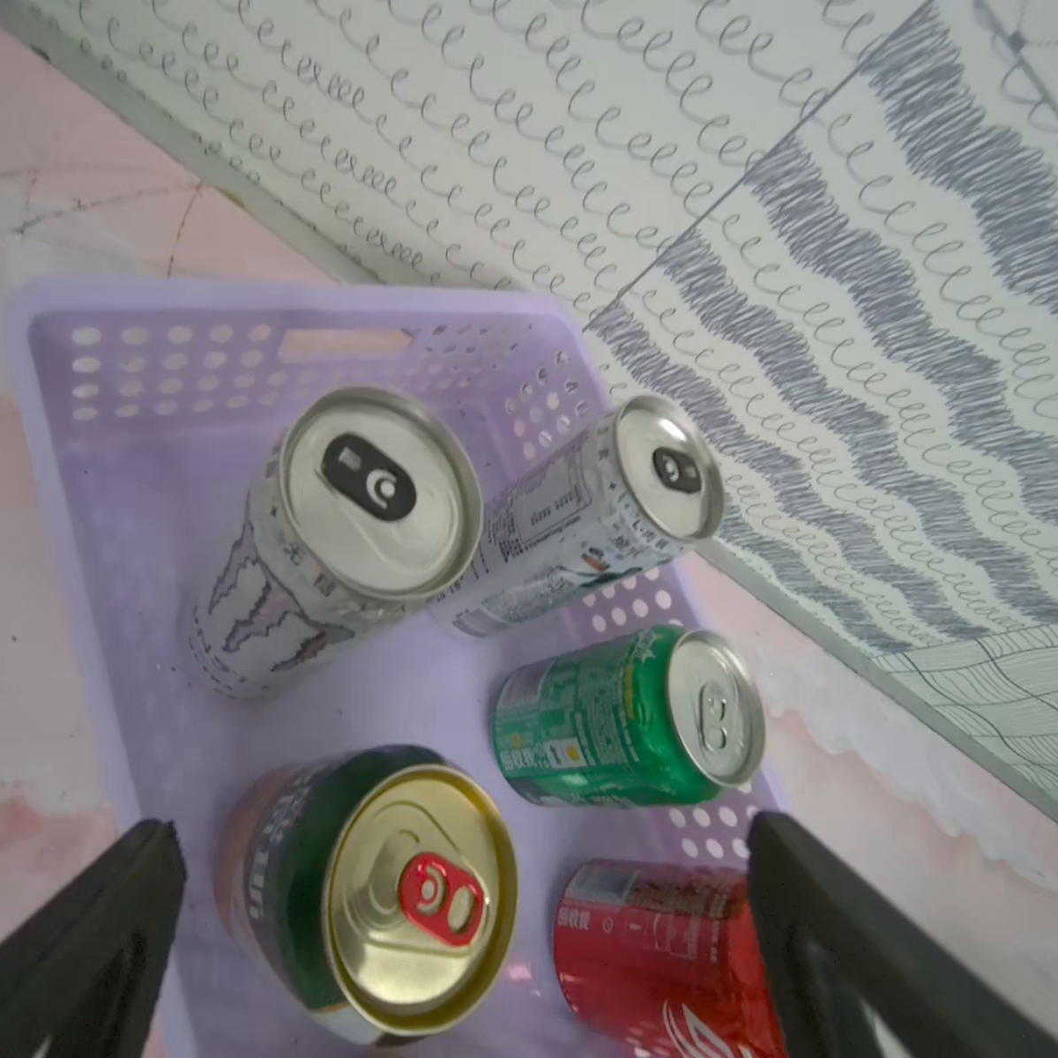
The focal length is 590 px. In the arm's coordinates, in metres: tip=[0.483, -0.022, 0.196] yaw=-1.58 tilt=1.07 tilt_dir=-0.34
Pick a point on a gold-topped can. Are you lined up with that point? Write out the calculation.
Gold-topped can: pixel (364, 861)
Going straight down, the gripper lands at: (333, 859)
Gap right in the picture ≈ 0.008 m
Gap up in the picture ≈ -0.001 m
Picture right, in the arm's axes = (cos(yaw), sin(yaw)) = (cos(-1.58), sin(-1.58)) = (-0.009, -1.000)
Picture up, in the arm's axes = (-sin(yaw), cos(yaw)) = (1.000, -0.009)
Move = gap right · picture right + gap up · picture up = 0.008 · (-0.009, -1.000) + (-0.001) · (1.000, -0.009) = (-0.001, -0.008) m
Goal = tip + move = (0.483, -0.022) + (-0.001, -0.008) = (0.482, -0.030) m
Distance to move = √((-0.001)² + (-0.008)²) = 0.008 m
Lined up (within 0.02 m)? 0.008 < 0.02, so yes
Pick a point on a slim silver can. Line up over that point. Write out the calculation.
Slim silver can: pixel (623, 497)
Going straight down, the gripper lands at: (333, 859)
Gap right in the picture ≈ 0.079 m
Gap up in the picture ≈ 0.100 m
Picture right, in the arm's axes = (cos(yaw), sin(yaw)) = (cos(-1.58), sin(-1.58)) = (-0.009, -1.000)
Picture up, in the arm's axes = (-sin(yaw), cos(yaw)) = (1.000, -0.009)
Move = gap right · picture right + gap up · picture up = 0.079 · (-0.009, -1.000) + 0.100 · (1.000, -0.009) = (0.099, -0.080) m
Goal = tip + move = (0.483, -0.022) + (0.099, -0.080) = (0.582, -0.102) m
Distance to move = √(0.099² + (-0.080)²) = 0.127 m
Lined up before moving (within 0.02 m)? 0.127 ≥ 0.02, so no
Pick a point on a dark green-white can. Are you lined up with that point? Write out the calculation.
Dark green-white can: pixel (629, 721)
Going straight down, the gripper lands at: (333, 859)
Gap right in the picture ≈ 0.115 m
Gap up in the picture ≈ 0.043 m
Picture right, in the arm's axes = (cos(yaw), sin(yaw)) = (cos(-1.58), sin(-1.58)) = (-0.009, -1.000)
Picture up, in the arm's axes = (-sin(yaw), cos(yaw)) = (1.000, -0.009)
Move = gap right · picture right + gap up · picture up = 0.115 · (-0.009, -1.000) + 0.043 · (1.000, -0.009) = (0.042, -0.115) m
Goal = tip + move = (0.483, -0.022) + (0.042, -0.115) = (0.525, -0.137) m
Distance to move = √(0.042² + (-0.115)²) = 0.122 m
Lined up (within 0.02 m)? 0.122 ≥ 0.02, so no
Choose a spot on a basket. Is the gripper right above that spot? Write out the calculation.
Basket: pixel (165, 372)
Going straight down, the gripper lands at: (333, 859)
Gap right in the picture ≈ -0.065 m
Gap up in the picture ≈ 0.158 m
Picture right, in the arm's axes = (cos(yaw), sin(yaw)) = (cos(-1.58), sin(-1.58)) = (-0.009, -1.000)
Picture up, in the arm's axes = (-sin(yaw), cos(yaw)) = (1.000, -0.009)
Move = gap right · picture right + gap up · picture up = -0.065 · (-0.009, -1.000) + 0.158 · (1.000, -0.009) = (0.159, 0.064) m
Goal = tip + move = (0.483, -0.022) + (0.159, 0.064) = (0.642, 0.042) m
Distance to move = √(0.159² + 0.064²) = 0.171 m
Lined up (within 0.02 m)? 0.171 ≥ 0.02, so no
